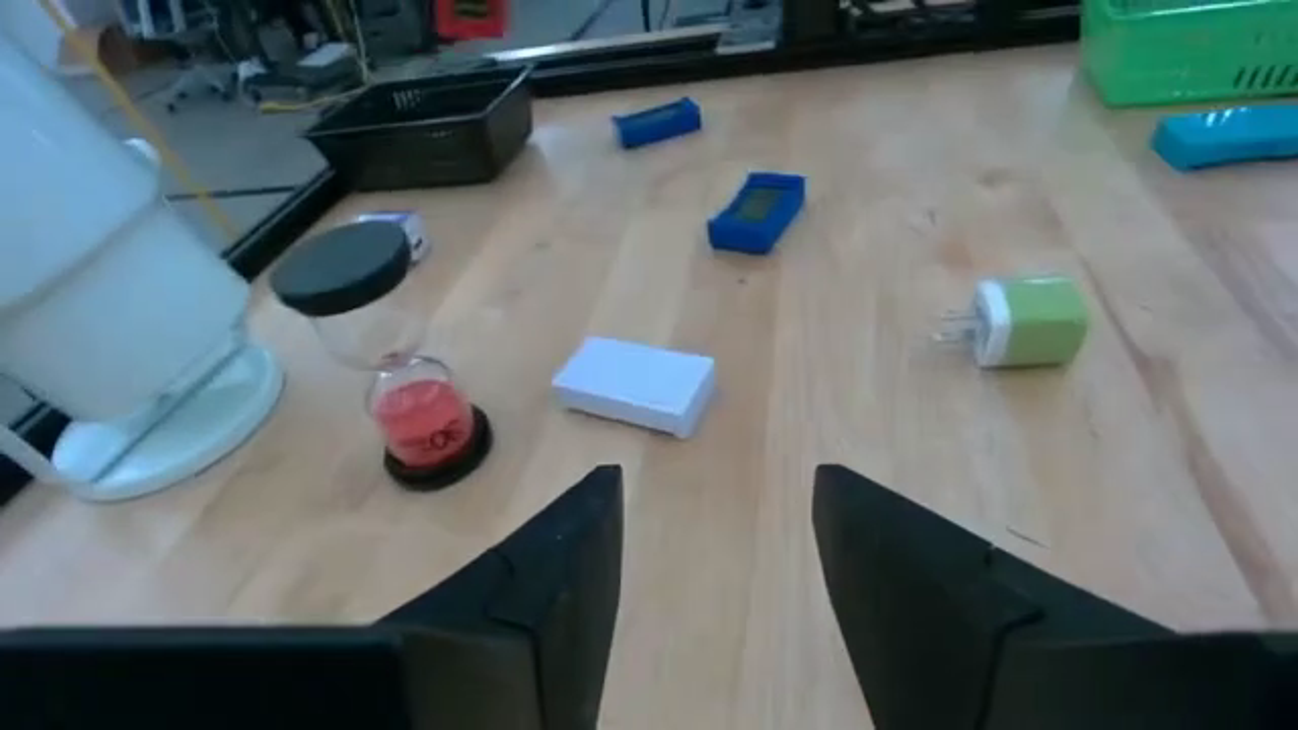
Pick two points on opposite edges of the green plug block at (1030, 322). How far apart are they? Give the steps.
Physical span ~ 3.4 cm
Opposite edges: (1028, 276), (1033, 365)
Span in pixels = sqrt((1033 - 1028)**2 + (365 - 276)**2) = 89 px
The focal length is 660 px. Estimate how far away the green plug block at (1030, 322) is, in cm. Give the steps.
Distance = focal length * physical span / span in pixels = 660 * 3.4 / 89 = 25.2 cm
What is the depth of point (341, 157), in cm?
49.4
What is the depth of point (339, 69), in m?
3.82
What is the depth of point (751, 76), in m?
0.56
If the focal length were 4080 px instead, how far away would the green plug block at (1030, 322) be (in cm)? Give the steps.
Distance = focal length * physical span / span in pixels = 4080 * 3.4 / 89 = 155.9 cm
